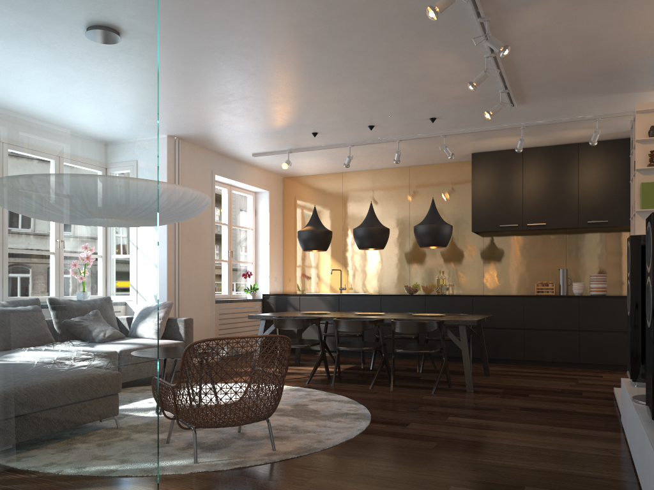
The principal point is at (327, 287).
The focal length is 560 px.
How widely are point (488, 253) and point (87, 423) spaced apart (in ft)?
21.2

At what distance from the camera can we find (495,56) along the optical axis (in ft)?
14.4

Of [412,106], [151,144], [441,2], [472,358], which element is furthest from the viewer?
[472,358]

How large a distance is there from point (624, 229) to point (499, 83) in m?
3.36

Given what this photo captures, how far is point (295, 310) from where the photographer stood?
330 inches

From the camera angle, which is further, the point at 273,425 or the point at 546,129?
the point at 546,129

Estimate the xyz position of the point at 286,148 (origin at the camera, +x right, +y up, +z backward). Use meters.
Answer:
(-0.53, 1.80, -7.35)

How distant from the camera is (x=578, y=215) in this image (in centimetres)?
701

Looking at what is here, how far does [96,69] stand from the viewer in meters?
2.47

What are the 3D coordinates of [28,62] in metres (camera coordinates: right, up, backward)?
(-1.40, 1.05, -2.65)

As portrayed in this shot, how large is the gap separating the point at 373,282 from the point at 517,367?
2.55 metres

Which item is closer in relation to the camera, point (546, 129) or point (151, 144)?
point (151, 144)

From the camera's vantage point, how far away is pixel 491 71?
4718 millimetres

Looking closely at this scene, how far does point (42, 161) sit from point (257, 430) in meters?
2.16

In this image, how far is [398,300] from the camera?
7734 millimetres

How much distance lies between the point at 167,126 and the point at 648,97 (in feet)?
16.2

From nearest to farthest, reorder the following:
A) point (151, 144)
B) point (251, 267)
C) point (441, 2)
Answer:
point (151, 144) → point (441, 2) → point (251, 267)

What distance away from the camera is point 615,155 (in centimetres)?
684

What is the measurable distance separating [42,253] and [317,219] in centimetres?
416

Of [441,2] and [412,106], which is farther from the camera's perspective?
[412,106]

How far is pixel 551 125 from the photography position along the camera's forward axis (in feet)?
20.6

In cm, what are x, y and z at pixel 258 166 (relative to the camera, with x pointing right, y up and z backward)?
(-102, 180, -839)

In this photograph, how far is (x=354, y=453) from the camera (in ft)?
11.0
